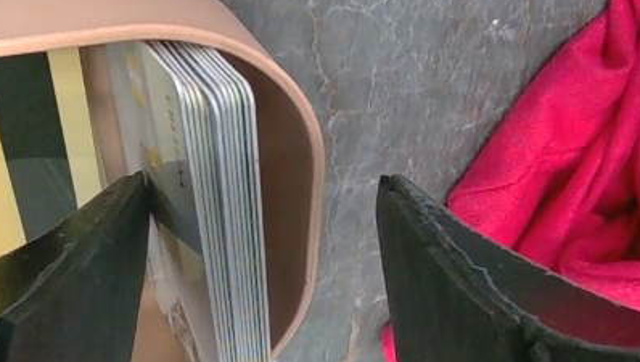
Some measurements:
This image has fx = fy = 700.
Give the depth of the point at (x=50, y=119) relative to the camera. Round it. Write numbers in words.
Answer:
fourteen centimetres
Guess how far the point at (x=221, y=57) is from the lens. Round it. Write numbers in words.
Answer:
twelve centimetres
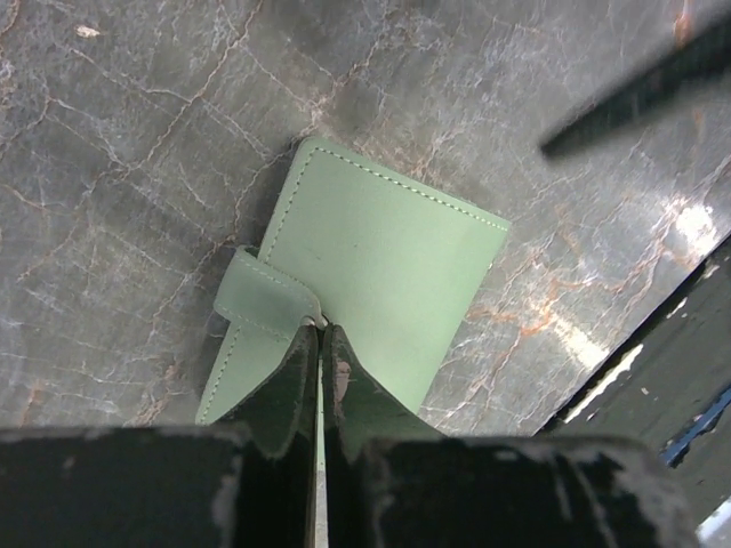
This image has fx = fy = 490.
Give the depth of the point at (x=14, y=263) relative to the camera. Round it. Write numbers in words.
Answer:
fourteen centimetres
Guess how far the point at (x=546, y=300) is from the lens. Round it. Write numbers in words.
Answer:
twenty centimetres
